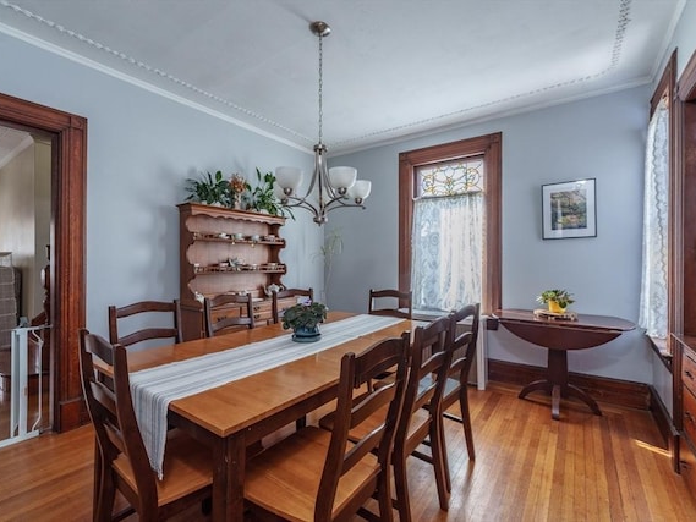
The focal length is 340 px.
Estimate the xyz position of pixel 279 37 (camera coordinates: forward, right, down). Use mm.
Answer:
(2160, -433, -1423)

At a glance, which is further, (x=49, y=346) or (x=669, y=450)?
(x=49, y=346)

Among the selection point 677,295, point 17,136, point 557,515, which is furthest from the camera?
point 17,136

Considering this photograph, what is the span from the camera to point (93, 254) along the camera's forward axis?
2497 mm

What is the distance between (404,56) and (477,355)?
2.56m

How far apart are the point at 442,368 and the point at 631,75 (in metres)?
2.83

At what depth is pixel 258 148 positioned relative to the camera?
3743 mm

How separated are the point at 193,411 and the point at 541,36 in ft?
9.10

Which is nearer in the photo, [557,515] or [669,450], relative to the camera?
[557,515]

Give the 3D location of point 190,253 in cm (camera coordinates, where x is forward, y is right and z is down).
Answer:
(302, -139, -7)

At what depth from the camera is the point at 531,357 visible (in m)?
3.14

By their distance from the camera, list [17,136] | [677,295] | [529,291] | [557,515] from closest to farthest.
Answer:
[557,515], [677,295], [529,291], [17,136]

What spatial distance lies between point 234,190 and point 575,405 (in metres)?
3.49

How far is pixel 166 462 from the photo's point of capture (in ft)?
4.12

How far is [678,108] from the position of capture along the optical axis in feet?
6.20

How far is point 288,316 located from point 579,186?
2715mm

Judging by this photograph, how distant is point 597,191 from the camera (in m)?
2.83

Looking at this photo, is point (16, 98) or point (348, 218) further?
point (348, 218)

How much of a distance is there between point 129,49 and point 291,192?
151 cm

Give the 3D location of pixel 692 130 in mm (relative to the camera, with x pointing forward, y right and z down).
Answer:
(1798, 1864, -707)

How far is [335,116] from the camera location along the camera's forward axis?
338 cm

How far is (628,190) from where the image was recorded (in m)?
2.72

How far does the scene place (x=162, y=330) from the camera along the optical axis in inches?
75.9
